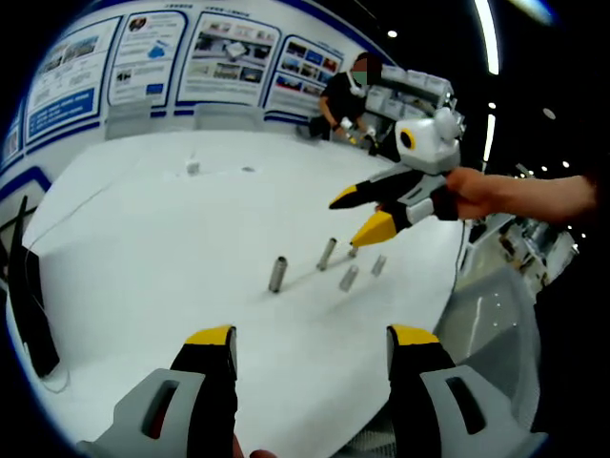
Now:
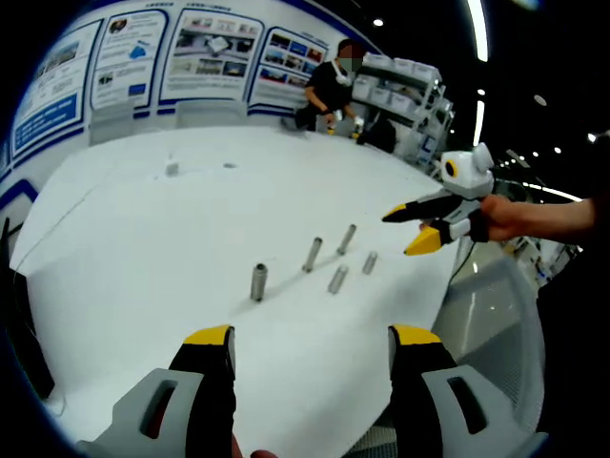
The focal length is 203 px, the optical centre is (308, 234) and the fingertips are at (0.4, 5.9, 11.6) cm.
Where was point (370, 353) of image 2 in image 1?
[373, 352]
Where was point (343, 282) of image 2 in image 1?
[354, 281]
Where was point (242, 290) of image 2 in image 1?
[260, 282]
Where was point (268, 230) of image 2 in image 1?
[285, 230]
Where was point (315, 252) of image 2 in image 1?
[329, 252]
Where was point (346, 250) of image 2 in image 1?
[357, 253]
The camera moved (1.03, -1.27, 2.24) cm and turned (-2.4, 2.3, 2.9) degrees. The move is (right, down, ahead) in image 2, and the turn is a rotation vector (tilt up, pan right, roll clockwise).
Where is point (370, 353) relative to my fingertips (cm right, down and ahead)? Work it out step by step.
Match in image 1: (373, 352)
Lens distortion: too large to triangulate
Estimated depth ≈ 20.8 cm
Right of the camera ≈ 7.5 cm
Down from the camera ≈ 14.6 cm
From the fingertips = (right, down, depth) - fingertips = (7.5, 14.6, 20.8) - (0.4, 5.9, 11.6) = (7.1, 8.7, 9.2) cm
Between the fingers? no
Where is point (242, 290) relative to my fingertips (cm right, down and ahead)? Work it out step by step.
Match in image 1: (260, 282)
Lens distortion: too large to triangulate
Estimated depth ≈ 23.6 cm
Right of the camera ≈ -8.2 cm
Down from the camera ≈ 7.0 cm
From the fingertips = (right, down, depth) - fingertips = (-8.2, 7.0, 23.6) - (0.4, 5.9, 11.6) = (-8.6, 1.1, 12.0) cm
Between the fingers? no
